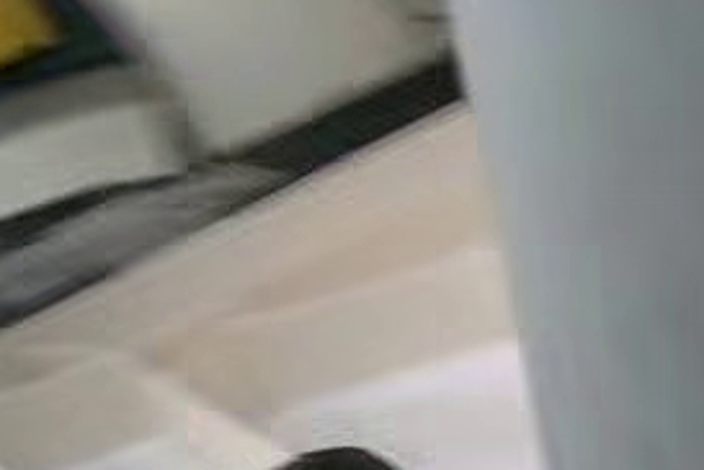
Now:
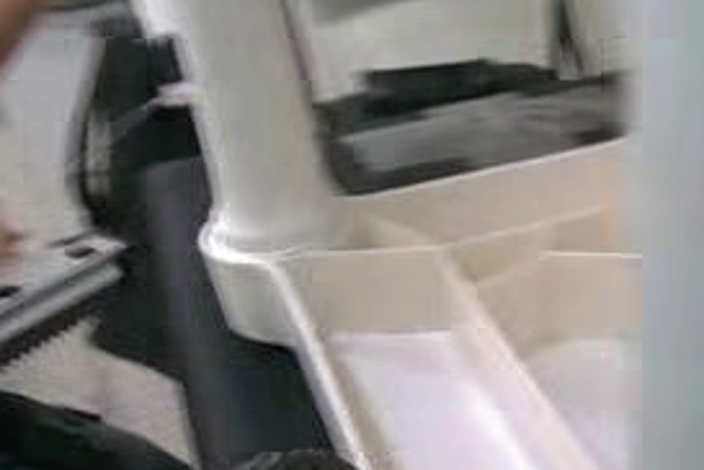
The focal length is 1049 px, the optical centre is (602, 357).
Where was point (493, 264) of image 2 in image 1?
[188, 350]
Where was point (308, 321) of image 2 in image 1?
out of view
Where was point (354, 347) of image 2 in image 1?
out of view
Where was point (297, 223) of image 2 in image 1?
out of view
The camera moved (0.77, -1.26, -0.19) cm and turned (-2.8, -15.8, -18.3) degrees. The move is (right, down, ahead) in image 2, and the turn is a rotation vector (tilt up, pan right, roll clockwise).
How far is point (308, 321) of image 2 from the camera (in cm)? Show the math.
Match in image 1: out of view, so can't triangulate
Estimated depth ≈ 33.7 cm
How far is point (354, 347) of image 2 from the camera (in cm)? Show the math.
Match in image 1: out of view, so can't triangulate
Estimated depth ≈ 33.6 cm
